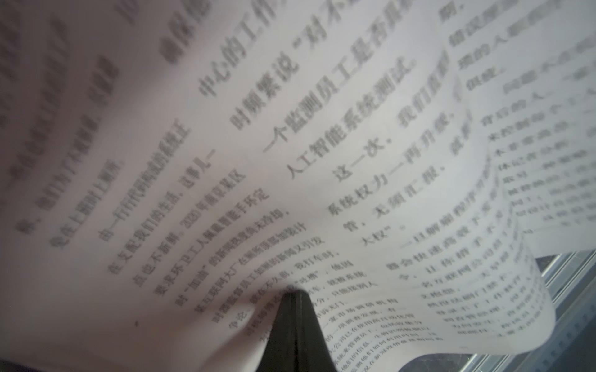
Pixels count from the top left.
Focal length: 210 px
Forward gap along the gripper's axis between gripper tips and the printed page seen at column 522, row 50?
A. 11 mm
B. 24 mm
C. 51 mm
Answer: B. 24 mm
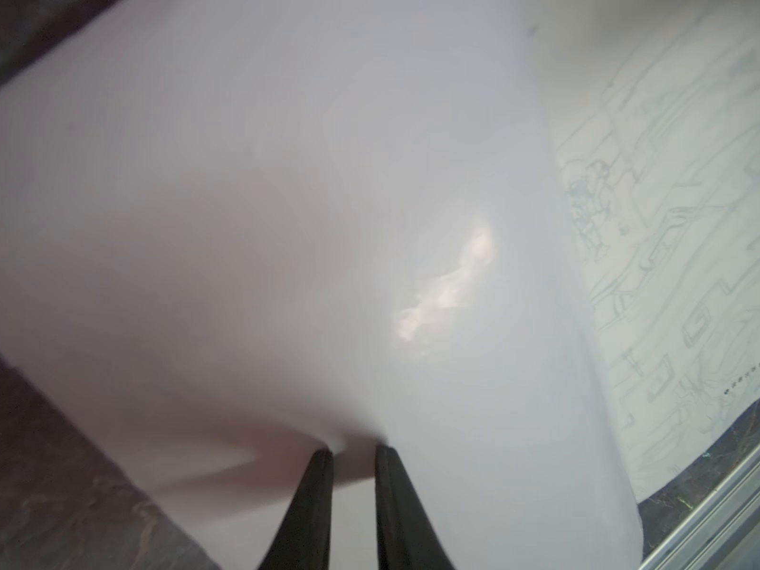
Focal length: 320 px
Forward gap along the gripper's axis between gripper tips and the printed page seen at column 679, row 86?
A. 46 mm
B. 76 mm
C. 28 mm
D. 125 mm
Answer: B. 76 mm
